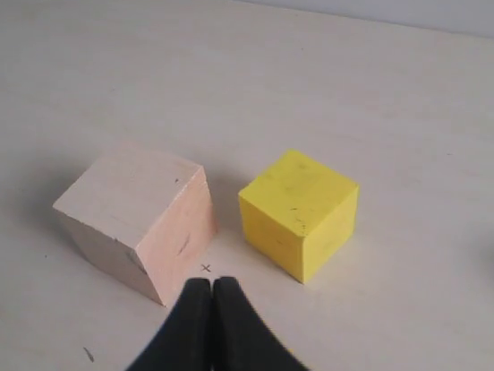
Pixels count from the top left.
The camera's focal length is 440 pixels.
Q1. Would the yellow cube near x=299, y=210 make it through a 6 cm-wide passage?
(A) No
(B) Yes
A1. (A) No

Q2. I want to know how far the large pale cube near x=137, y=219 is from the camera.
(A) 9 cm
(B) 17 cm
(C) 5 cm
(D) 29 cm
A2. (D) 29 cm

